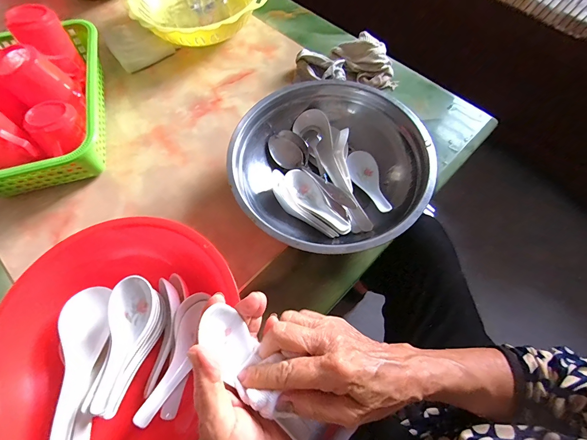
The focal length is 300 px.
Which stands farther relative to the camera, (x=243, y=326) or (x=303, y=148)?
(x=303, y=148)

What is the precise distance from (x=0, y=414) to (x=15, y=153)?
309 millimetres

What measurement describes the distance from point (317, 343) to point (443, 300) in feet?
1.109

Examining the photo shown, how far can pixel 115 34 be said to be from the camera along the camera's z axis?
0.589 meters

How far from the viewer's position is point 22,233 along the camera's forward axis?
0.435 m

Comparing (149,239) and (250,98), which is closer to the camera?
(149,239)

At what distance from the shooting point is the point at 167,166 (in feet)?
1.560

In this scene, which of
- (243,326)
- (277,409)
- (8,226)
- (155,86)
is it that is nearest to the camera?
(277,409)

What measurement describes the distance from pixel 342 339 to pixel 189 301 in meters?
0.191

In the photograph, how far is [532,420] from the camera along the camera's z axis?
0.268 metres

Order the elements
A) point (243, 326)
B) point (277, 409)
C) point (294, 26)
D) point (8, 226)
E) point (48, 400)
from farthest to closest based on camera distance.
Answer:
point (294, 26) → point (8, 226) → point (48, 400) → point (243, 326) → point (277, 409)

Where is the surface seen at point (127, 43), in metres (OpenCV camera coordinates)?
(-0.318, -0.337, 0.579)

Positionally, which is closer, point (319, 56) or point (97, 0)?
point (319, 56)

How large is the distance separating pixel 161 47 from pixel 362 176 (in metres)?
0.466

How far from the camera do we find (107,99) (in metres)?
0.531

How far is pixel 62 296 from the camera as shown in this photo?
0.341 metres

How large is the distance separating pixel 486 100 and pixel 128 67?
3.636ft

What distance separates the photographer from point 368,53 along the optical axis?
517mm

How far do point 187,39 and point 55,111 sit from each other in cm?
24.8

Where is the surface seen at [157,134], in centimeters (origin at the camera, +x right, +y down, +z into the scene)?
(-22.4, -14.1, 49.8)

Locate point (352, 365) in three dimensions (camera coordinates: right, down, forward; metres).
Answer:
(0.042, 0.104, 0.216)

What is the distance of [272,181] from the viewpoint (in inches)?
16.45

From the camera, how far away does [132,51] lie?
57.4 centimetres
